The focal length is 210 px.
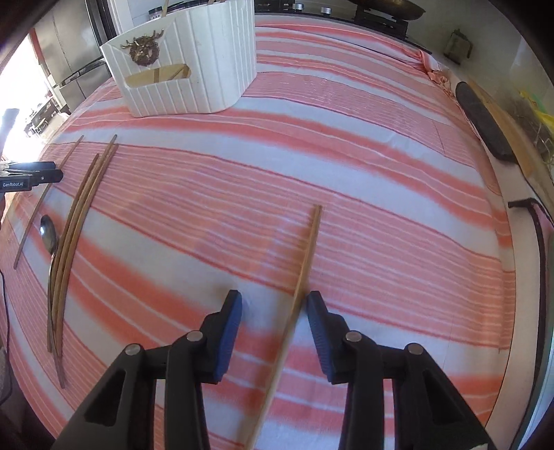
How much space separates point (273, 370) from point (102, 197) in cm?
20.7

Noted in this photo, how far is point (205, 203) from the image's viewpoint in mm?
148

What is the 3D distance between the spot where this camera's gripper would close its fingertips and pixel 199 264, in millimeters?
53

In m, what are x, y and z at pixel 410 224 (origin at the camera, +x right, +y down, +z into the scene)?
(0.105, -0.012, 0.140)

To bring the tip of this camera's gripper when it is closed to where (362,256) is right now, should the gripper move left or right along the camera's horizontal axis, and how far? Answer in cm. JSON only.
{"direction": "right", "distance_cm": 5.7}

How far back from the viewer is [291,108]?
19.0cm

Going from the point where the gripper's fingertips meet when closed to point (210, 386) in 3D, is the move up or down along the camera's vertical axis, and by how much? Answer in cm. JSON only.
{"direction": "down", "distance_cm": 5.1}

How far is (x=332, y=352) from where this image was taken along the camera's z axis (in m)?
0.07

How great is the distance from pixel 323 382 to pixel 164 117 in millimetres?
288

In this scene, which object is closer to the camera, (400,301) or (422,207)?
(400,301)

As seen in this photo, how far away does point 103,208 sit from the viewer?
149 mm

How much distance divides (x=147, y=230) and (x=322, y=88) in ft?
0.81

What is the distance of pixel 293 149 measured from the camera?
0.17m

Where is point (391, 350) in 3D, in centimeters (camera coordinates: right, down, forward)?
(5.0, 4.6, 7.0)

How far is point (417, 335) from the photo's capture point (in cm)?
10.9

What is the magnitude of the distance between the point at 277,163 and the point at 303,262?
81mm

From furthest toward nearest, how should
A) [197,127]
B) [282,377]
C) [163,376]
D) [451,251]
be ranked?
[197,127] > [451,251] > [282,377] > [163,376]

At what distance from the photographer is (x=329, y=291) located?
124mm

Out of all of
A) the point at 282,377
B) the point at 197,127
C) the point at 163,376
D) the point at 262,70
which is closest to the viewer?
the point at 163,376

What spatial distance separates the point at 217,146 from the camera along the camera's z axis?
17.0 cm

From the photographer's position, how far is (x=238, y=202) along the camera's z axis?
5.81 inches

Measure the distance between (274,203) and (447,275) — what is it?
0.15 meters

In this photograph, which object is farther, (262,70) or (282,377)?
(262,70)

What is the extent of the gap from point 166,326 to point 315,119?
215mm

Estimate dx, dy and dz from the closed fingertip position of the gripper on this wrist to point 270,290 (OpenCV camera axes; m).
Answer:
(-0.003, -0.006, -0.005)

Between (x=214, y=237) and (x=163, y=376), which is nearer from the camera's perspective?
(x=163, y=376)

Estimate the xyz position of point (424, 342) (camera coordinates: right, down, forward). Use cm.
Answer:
(10.4, 7.1, 10.6)
